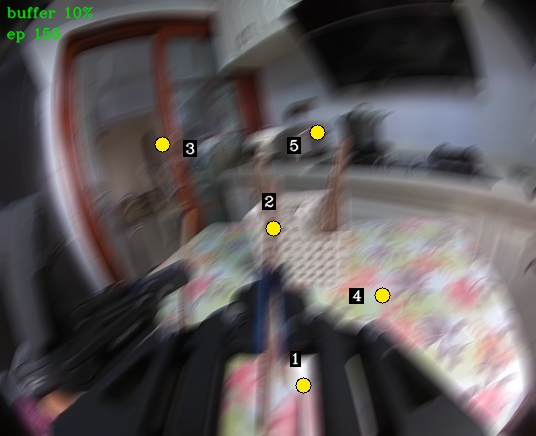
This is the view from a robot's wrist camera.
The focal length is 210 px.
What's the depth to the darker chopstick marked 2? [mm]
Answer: I'd say 152 mm.
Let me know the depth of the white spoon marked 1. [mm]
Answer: It's roughly 185 mm from the lens.
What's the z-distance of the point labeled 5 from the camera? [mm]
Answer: That's 1152 mm.
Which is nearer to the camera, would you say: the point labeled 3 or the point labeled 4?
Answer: Looks like the point labeled 4.
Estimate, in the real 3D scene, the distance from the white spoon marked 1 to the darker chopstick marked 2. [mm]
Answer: ~194 mm
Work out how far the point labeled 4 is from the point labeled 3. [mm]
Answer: The distance is about 5140 mm.
